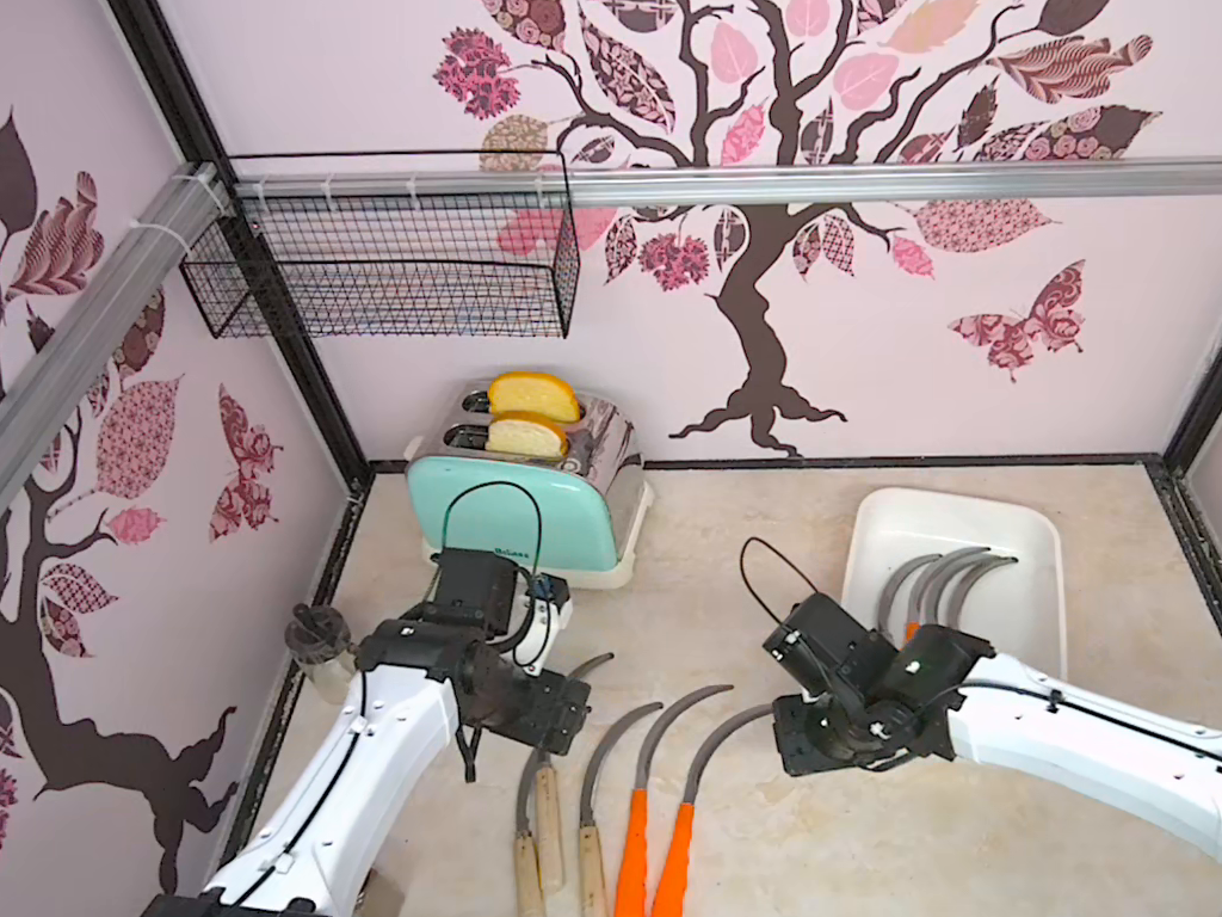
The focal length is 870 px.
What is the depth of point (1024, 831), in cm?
90.3
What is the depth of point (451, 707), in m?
0.578
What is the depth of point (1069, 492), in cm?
120.1
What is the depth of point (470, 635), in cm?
60.4
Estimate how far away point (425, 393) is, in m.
1.171
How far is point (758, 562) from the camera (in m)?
1.134
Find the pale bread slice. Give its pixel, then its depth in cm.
(523, 435), 99.8 cm
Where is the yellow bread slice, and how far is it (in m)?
(519, 388), 1.017 m
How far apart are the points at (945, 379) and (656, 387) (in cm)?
40.0
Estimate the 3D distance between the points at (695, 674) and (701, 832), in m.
0.192
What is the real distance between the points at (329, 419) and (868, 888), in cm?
90.4
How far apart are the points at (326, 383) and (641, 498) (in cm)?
44.2
